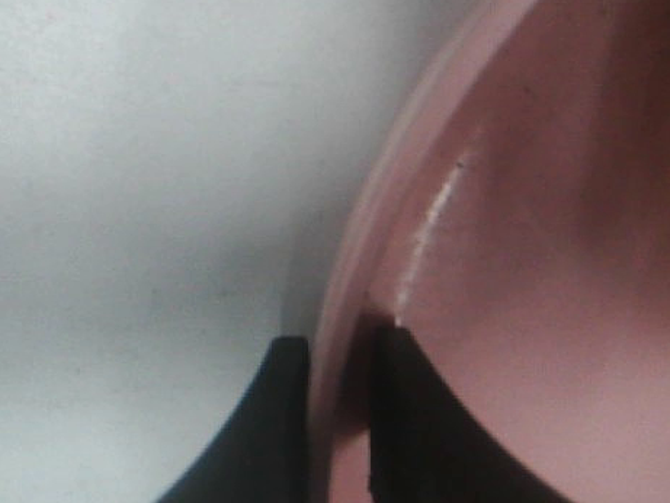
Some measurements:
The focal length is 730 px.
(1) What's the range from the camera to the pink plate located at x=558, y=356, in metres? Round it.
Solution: Looks like 0.13 metres.
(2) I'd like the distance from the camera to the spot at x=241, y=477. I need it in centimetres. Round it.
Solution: 8 centimetres or so.
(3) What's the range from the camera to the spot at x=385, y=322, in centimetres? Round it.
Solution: About 12 centimetres from the camera.
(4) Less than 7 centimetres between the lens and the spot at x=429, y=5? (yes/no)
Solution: No.
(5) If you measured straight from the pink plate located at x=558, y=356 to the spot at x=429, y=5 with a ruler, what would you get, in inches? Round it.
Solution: Roughly 3 inches.
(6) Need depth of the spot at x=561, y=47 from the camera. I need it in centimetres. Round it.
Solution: It's roughly 11 centimetres from the lens.
